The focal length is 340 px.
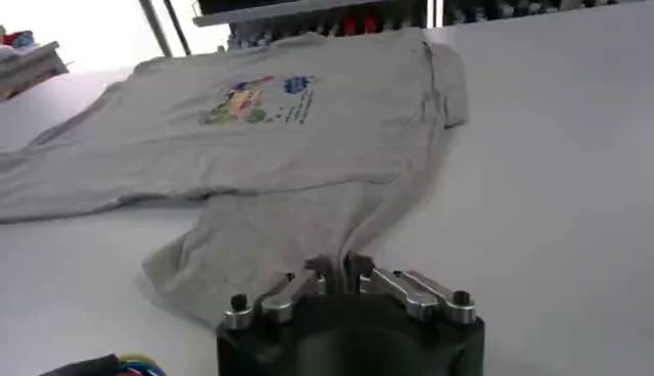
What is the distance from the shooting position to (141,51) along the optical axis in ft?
7.387

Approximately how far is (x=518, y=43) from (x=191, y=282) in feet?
1.524

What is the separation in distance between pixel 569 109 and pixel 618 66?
10.6 cm

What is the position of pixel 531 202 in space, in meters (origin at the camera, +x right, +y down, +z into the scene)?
(0.143, 0.006, 0.239)

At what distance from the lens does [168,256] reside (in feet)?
0.814

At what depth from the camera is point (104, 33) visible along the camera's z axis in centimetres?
221.4

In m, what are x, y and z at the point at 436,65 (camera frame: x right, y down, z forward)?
(0.130, -0.158, 0.415)

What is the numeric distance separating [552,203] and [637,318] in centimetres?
8.5

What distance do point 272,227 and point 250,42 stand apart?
1.317 metres

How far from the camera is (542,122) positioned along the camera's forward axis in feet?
0.998

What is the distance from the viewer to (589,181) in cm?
24.4

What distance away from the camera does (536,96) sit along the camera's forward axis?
1.096 feet

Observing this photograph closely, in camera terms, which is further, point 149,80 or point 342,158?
point 149,80

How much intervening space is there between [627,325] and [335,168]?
0.215 metres

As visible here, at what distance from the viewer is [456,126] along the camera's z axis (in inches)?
12.62

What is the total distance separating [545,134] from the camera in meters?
0.290

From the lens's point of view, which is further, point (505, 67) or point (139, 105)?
point (139, 105)

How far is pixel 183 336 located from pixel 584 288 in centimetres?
23.6

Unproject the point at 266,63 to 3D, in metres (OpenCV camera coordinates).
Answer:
(-0.100, -0.201, 0.520)

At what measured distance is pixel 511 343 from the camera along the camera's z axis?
0.173 metres

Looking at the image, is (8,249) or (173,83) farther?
(173,83)

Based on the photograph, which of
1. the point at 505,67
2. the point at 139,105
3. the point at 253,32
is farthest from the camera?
the point at 253,32

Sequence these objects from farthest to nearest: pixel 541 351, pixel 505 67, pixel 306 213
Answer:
1. pixel 505 67
2. pixel 306 213
3. pixel 541 351
